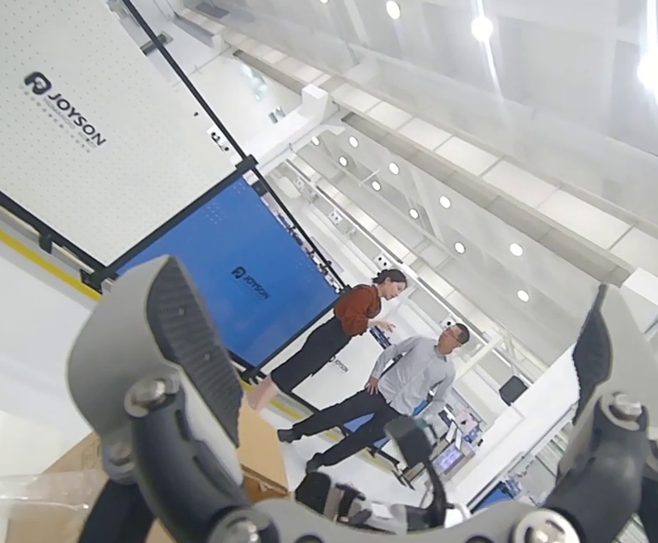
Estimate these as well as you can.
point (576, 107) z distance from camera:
687.9 cm.
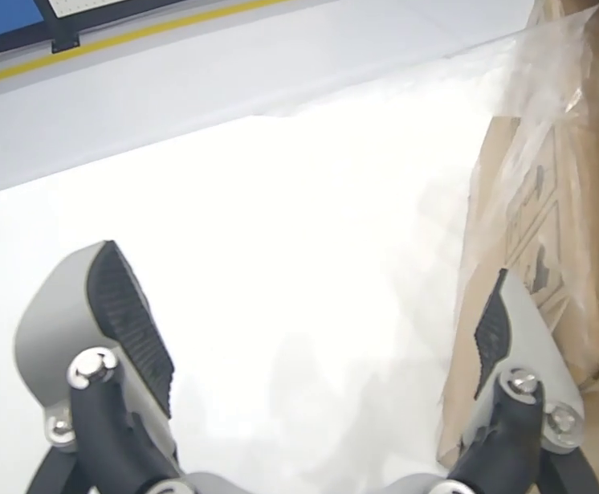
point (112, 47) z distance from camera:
185.1 cm.
